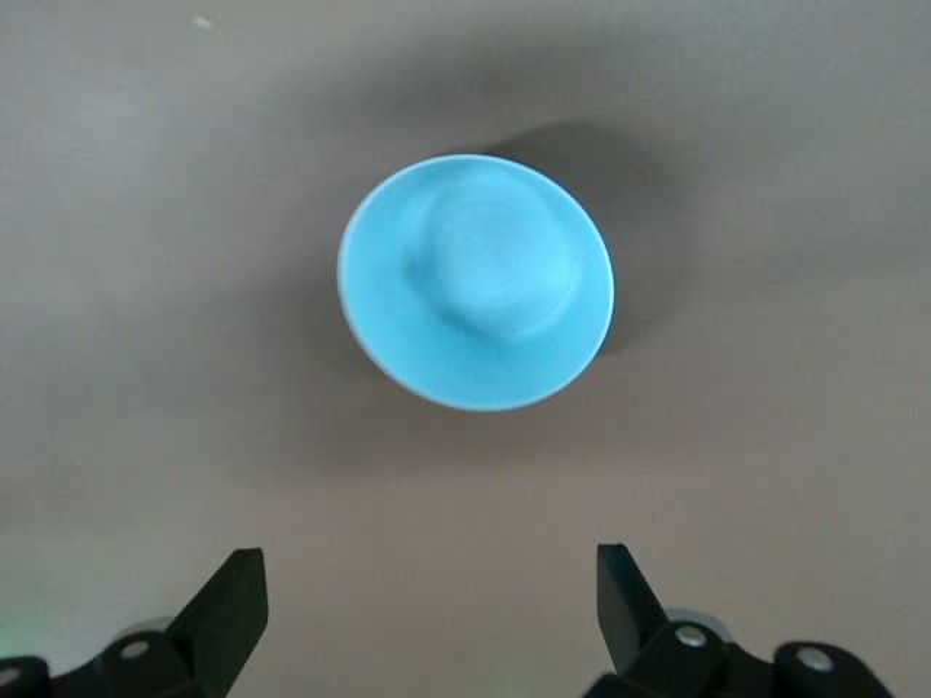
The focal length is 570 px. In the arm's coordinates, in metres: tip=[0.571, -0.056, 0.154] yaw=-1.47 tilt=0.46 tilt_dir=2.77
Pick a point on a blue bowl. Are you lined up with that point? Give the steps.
Blue bowl: at (476, 282)
Spot straight below the gripper: (510, 316)
Error right in the picture ~ -0.018 m
Error up in the picture ~ 0.017 m
Picture right, in the arm's axes = (cos(yaw), sin(yaw)) = (cos(-1.47), sin(-1.47)) = (0.101, -0.995)
Picture up, in the arm's axes = (-sin(yaw), cos(yaw)) = (0.995, 0.101)
Move = error right * picture right + error up * picture up = -0.018 * (0.101, -0.995) + 0.017 * (0.995, 0.101) = (0.015, 0.020) m
New position = tip + move = (0.571, -0.056) + (0.015, 0.020) = (0.586, -0.036) m
Distance to move = sqrt(0.015**2 + 0.020**2) = 0.025 m
Lined up (within 0.02 m)? 0.025 >= 0.02, so no
